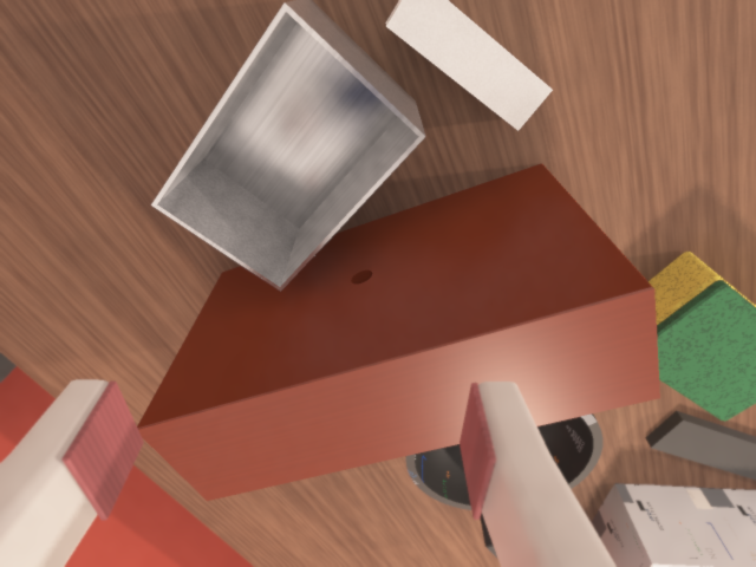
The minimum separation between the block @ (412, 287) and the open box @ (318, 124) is 0.7 cm.
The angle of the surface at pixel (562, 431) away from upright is 23 degrees.
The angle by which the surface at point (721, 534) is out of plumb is 0 degrees.
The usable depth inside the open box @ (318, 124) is 5.2 cm.
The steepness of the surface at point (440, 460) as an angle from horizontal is 70 degrees.
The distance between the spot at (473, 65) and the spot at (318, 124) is 6.9 cm.
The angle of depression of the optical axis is 57 degrees.
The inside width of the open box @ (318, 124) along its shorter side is 5.3 cm.
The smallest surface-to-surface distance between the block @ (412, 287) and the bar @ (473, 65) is 2.5 cm.
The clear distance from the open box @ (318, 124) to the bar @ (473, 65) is 1.3 cm.
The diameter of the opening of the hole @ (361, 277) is 0.9 cm.
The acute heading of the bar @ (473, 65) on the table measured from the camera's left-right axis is 34 degrees.
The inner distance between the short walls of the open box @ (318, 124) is 8.0 cm.
